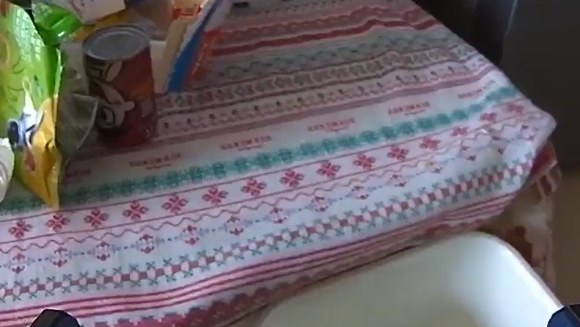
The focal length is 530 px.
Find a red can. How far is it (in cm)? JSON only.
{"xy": [118, 60], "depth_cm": 33.0}
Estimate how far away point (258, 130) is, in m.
0.399
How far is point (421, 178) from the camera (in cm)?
35.1
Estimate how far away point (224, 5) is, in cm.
39.9
